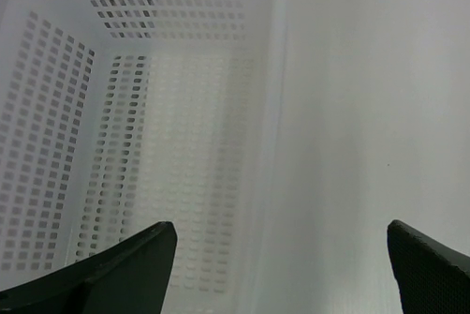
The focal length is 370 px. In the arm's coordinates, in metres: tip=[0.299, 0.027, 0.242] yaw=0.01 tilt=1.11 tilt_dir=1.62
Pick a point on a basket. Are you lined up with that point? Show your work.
Basket: pixel (27, 145)
Spot straight below the gripper: (298, 255)
Offset right in the image ≈ -0.258 m
Offset up in the image ≈ 0.100 m
Image right, in the arm's axes = (cos(yaw), sin(yaw)) = (cos(0.01), sin(0.01)) = (1.000, 0.010)
Image up, in the arm's axes = (-sin(yaw), cos(yaw)) = (-0.010, 1.000)
Move = offset right × image right + offset up × image up = -0.258 × (1.000, 0.010) + 0.100 × (-0.010, 1.000) = (-0.259, 0.097) m
Target = tip + move = (0.299, 0.027) + (-0.259, 0.097) = (0.040, 0.124) m
Length of the move = √((-0.259)² + 0.097²) = 0.277 m
Lined up (within 0.02 m)? 0.277 ≥ 0.02, so no
